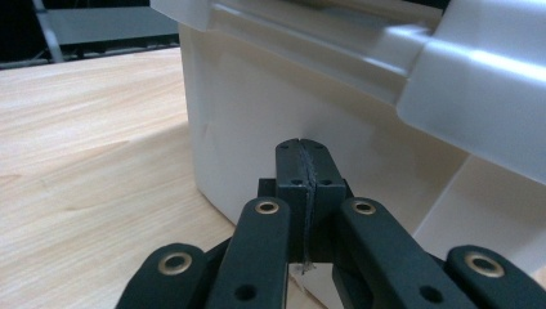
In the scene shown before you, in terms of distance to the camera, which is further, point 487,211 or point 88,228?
point 88,228

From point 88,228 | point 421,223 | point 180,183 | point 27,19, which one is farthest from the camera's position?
point 27,19

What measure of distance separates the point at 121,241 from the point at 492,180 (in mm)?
175

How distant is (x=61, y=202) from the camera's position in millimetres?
177

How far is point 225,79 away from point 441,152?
0.295 ft

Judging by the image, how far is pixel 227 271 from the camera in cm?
5.2

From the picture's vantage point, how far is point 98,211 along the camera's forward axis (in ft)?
0.576

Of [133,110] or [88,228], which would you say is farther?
[133,110]

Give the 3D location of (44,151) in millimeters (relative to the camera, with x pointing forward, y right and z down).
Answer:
(213, -176, -3)

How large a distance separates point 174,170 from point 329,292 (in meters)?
0.142

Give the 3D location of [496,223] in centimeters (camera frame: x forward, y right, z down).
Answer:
(7.5, 6.1, 1.9)

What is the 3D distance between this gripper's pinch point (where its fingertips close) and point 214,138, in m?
0.067

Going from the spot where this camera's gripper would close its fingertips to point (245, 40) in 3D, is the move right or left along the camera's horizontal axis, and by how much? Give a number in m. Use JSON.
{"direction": "left", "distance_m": 0.019}

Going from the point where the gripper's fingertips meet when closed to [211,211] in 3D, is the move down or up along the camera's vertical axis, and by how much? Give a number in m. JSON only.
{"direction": "down", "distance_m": 0.030}

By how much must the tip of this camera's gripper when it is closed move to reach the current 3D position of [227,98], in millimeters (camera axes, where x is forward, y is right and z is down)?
(19, -31, -34)

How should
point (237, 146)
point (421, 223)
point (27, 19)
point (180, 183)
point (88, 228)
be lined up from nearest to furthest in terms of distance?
point (421, 223), point (237, 146), point (88, 228), point (180, 183), point (27, 19)

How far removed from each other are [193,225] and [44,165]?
125 mm

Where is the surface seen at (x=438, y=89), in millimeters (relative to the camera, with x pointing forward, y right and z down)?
(64, 38, -15)

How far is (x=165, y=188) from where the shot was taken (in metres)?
0.198

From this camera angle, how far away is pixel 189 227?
0.174 meters

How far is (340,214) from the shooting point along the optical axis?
7.3cm

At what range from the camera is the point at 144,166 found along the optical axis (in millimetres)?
213

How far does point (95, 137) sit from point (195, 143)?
0.115 m

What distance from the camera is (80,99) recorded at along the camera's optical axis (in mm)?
277

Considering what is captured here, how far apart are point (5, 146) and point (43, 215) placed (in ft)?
0.291

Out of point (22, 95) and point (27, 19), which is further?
point (27, 19)

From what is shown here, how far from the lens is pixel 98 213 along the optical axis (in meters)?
0.175
